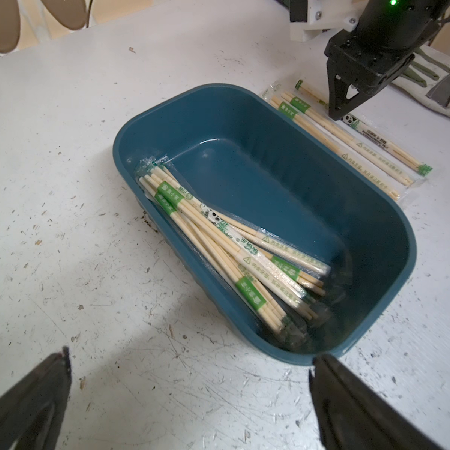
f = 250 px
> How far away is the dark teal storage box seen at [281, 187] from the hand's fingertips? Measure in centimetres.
Close to 23.6 cm.
